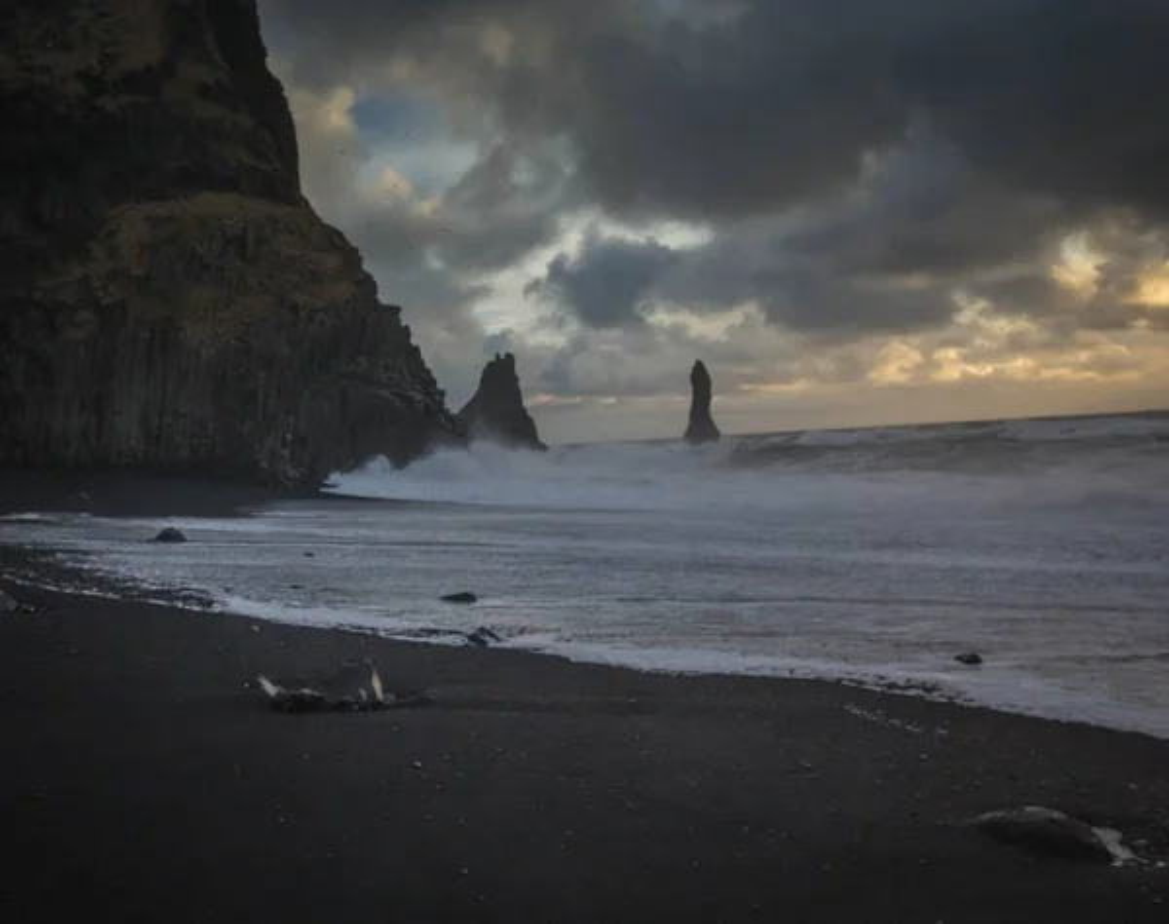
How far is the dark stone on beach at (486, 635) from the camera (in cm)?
884.4
